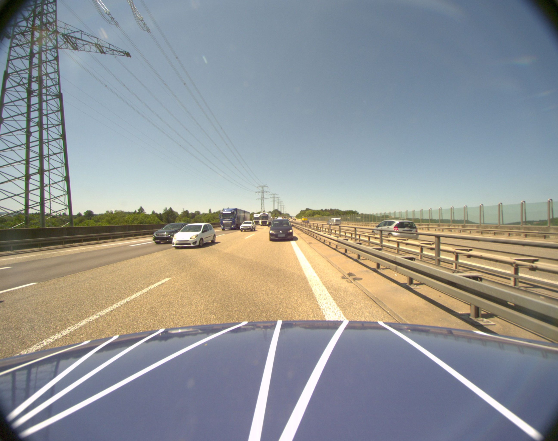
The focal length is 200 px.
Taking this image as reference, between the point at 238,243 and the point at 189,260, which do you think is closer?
the point at 189,260

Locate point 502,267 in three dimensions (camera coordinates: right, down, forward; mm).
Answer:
(4720, 955, 4164)

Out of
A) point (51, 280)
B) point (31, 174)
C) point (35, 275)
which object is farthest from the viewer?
point (31, 174)

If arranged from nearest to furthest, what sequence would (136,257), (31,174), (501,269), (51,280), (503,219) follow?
1. (501,269)
2. (51,280)
3. (136,257)
4. (503,219)
5. (31,174)

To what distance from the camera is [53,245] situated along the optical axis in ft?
46.6

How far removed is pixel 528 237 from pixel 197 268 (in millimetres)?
28731

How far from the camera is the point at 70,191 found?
36411 millimetres

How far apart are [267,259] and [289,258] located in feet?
2.98

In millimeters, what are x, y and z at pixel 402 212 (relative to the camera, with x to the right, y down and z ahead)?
(24509, -2054, 39361)

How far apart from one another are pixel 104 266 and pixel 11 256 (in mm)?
8336

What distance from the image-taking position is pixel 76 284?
574 cm

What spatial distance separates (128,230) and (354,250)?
2416 centimetres

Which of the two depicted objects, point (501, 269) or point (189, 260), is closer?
point (501, 269)

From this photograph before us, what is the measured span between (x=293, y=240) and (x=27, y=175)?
50.4m

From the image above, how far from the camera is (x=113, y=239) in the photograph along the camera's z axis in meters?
19.1

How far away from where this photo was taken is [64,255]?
37.1ft

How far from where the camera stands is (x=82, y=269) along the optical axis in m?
7.57

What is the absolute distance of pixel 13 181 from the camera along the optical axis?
32215 mm

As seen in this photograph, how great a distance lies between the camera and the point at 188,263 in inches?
319

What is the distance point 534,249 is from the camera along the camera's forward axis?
465 inches

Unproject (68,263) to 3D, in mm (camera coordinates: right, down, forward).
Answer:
(-9617, 1827, 8909)

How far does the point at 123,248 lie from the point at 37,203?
129 feet

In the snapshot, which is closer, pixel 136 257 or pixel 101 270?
pixel 101 270
